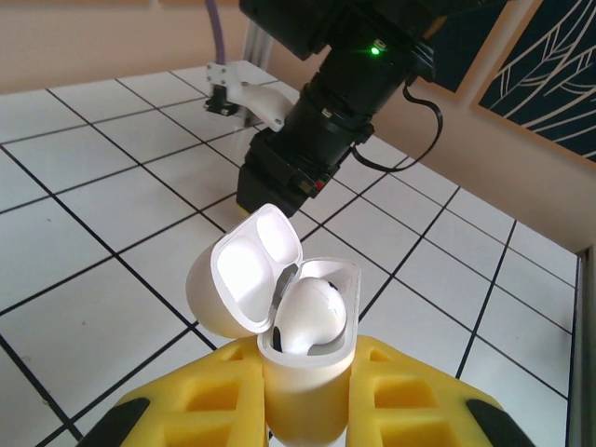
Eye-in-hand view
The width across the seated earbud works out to 15 mm.
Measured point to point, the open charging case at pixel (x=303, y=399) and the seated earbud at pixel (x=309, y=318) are 16 mm apart.
